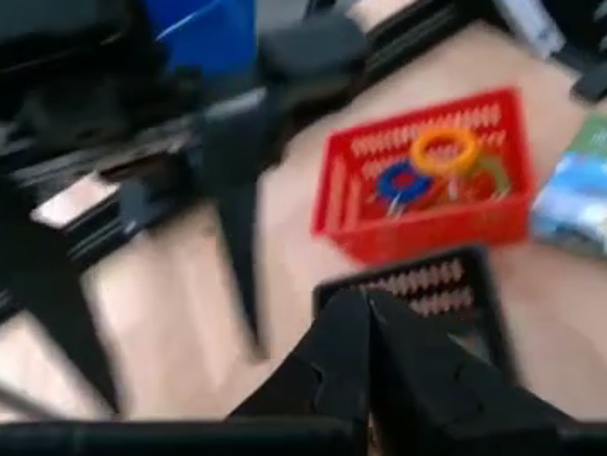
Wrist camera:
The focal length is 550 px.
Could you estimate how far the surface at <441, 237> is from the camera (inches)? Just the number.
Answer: 14.9
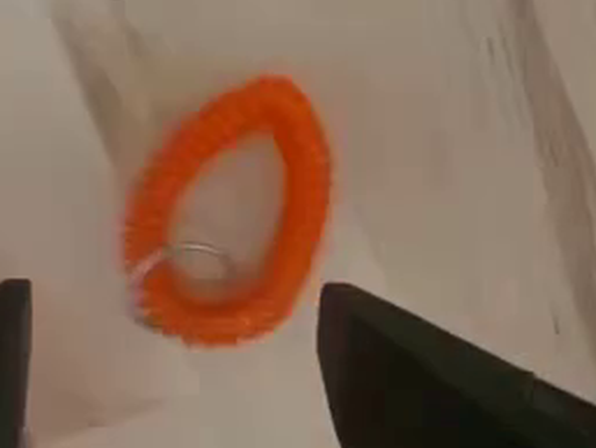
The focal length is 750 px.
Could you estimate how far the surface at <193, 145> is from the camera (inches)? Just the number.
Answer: 6.3
